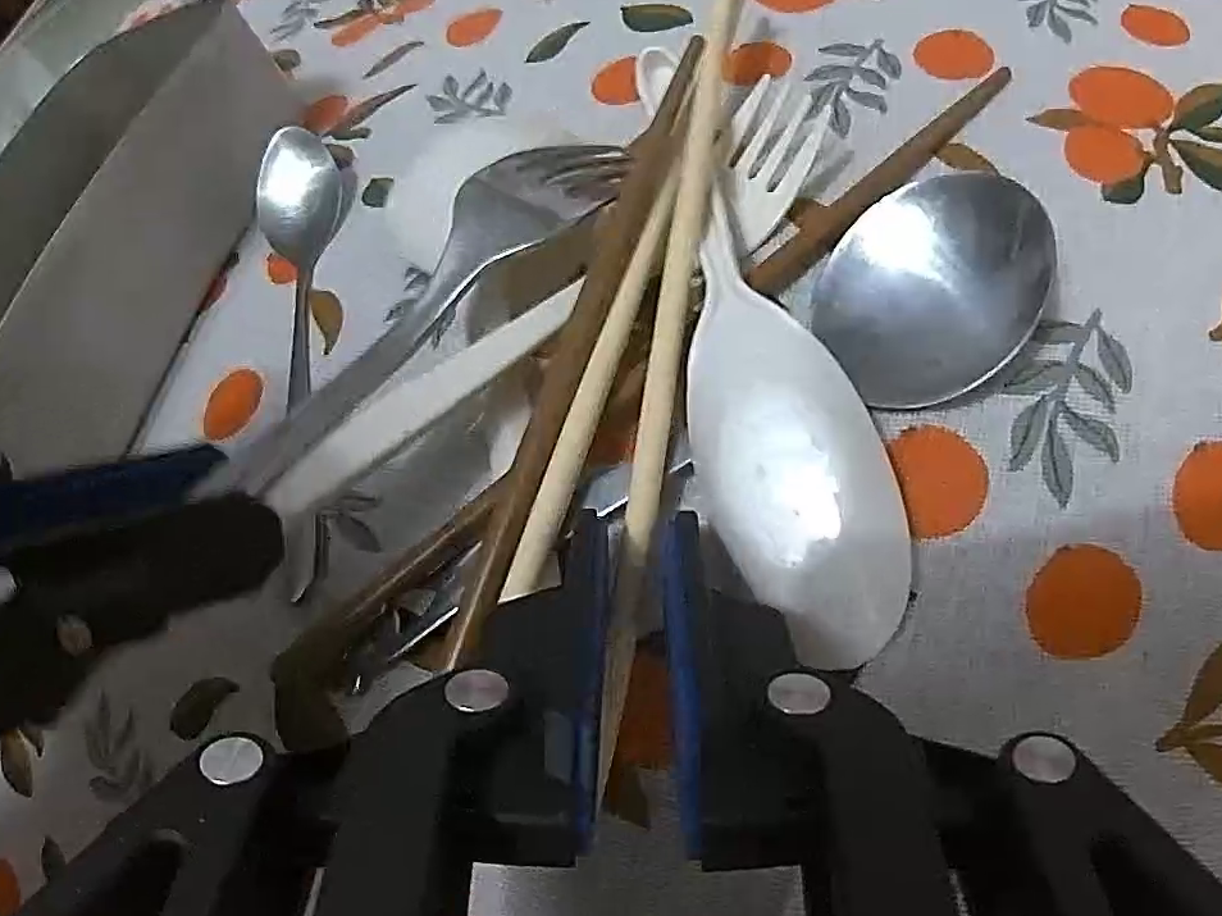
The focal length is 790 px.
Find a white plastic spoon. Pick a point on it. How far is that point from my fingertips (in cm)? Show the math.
Where the fingertips would meet: pixel (641, 562), depth ≈ 12.9 cm
White plastic spoon: pixel (788, 455), depth ≈ 12.1 cm
Forward = object depth - fingertip depth = 12.1 - 12.9 = -0.8 cm
Right of the fingertips ≈ 2.3 cm
Down from the fingertips ≈ -1.9 cm
Total distance = √(forward² + right² + down²) = √((-0.8)² + 2.3² + (-1.9)²) = 3.1 cm
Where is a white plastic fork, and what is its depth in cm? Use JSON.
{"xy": [775, 160], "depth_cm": 16.7}
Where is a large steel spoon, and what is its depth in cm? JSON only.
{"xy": [942, 288], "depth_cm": 12.1}
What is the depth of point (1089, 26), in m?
0.173
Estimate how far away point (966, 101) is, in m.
0.169
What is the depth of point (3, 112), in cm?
49.9
